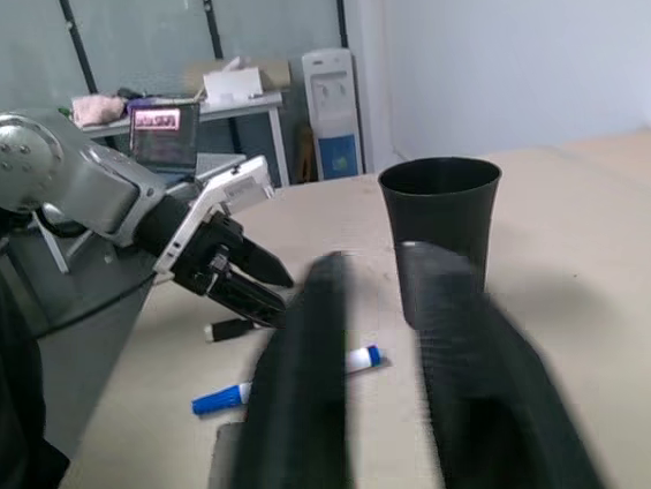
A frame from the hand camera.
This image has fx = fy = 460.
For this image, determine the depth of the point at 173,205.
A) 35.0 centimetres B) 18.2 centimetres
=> A
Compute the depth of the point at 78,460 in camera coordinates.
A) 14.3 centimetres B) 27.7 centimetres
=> B
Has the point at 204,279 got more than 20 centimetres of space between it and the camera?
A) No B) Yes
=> B
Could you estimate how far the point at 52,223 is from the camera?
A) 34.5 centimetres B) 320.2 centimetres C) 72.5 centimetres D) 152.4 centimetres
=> A
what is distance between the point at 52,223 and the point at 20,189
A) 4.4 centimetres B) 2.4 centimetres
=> A
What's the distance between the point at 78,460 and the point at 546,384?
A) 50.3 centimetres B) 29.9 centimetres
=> B
